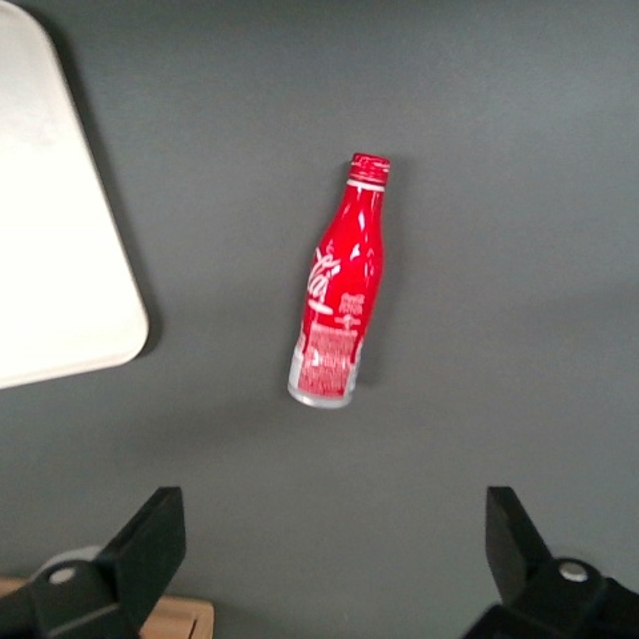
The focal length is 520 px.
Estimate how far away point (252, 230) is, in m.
0.40
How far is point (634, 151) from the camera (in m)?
0.39
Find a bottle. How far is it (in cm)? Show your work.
Location: (345, 276)
Endpoints: (314, 406), (373, 156)
Apparent span = √((373 - 314)² + (406 - 156)²) = 257 px
Actual span ≈ 18.7 cm
Distance = focal length × actual span / apparent span = 520 × 18.7 / 257 = 37.8 cm
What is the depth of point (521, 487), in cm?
47.3
